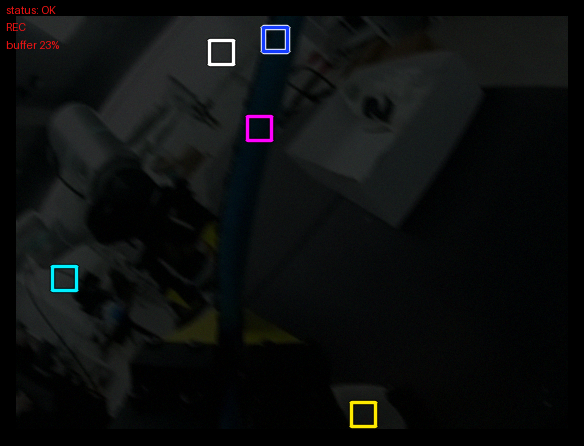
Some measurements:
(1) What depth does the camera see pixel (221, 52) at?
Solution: around 408.1 cm
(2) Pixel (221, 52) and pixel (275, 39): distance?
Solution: around 492.3 cm
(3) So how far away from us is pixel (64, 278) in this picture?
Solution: around 391.3 cm
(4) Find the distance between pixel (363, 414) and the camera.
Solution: around 17.8 cm
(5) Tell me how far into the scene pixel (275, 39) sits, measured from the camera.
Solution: around 6.4 cm
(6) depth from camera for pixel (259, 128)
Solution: around 7.1 cm
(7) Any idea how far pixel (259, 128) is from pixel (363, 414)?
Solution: around 20.4 cm
